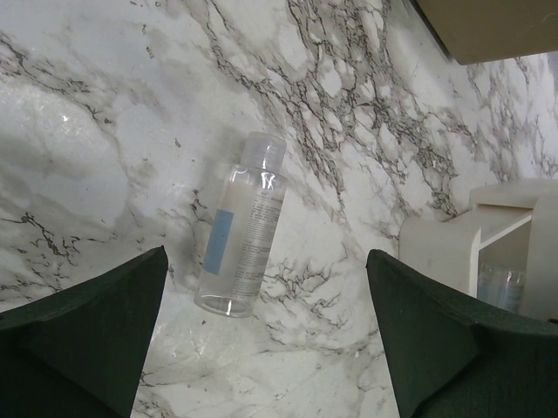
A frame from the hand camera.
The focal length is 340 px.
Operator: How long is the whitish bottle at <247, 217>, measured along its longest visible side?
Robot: 0.116 meters
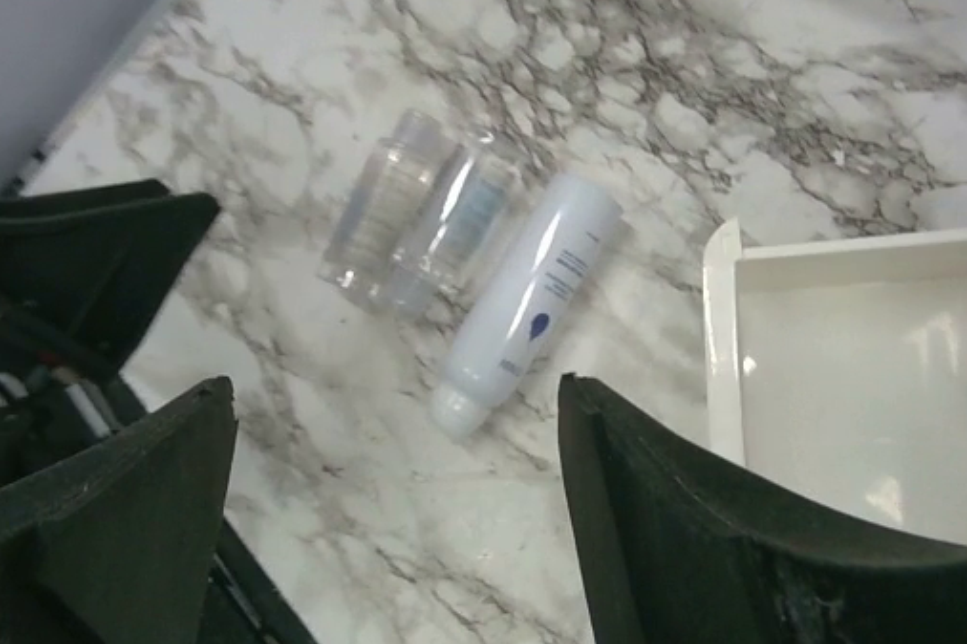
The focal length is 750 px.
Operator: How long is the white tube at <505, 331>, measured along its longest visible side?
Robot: 0.154 meters
